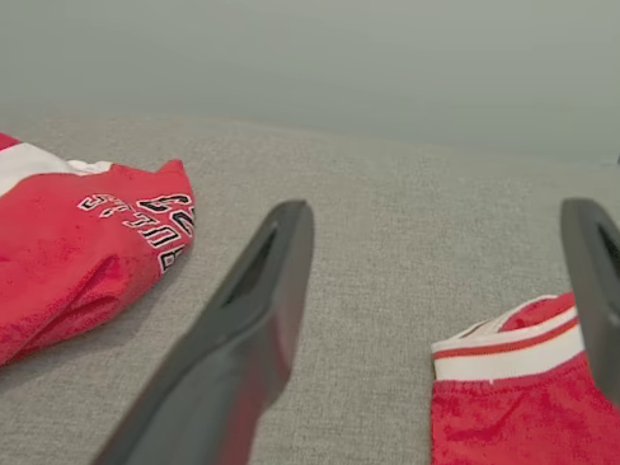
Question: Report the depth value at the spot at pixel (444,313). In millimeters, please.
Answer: About 295 millimeters.

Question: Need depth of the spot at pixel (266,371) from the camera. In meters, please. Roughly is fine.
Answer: 0.09 meters.

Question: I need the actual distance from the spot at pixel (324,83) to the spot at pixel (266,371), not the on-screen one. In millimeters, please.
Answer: Estimated: 676 millimeters.

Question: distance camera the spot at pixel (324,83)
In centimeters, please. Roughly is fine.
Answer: 74 centimeters from the camera.

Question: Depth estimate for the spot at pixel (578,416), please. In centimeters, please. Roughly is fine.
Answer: Depth: 23 centimeters.

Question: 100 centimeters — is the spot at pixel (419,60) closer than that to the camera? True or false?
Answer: True.

